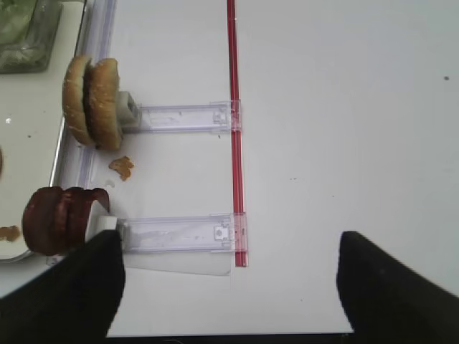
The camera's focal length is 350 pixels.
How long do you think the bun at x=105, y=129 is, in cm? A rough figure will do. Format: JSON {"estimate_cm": 9}
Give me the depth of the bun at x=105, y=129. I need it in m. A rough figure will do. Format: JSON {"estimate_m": 0.33}
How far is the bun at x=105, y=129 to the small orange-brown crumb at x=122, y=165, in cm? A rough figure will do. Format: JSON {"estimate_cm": 6}
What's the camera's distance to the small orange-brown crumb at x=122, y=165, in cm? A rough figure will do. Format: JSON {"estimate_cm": 38}
